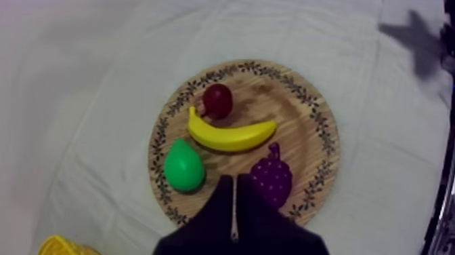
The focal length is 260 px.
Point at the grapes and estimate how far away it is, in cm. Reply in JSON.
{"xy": [271, 180], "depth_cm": 34.8}
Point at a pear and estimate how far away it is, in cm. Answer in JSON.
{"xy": [183, 166], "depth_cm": 38.7}
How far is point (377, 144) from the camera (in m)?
0.371
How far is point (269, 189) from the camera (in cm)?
34.4
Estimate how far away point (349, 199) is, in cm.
35.8
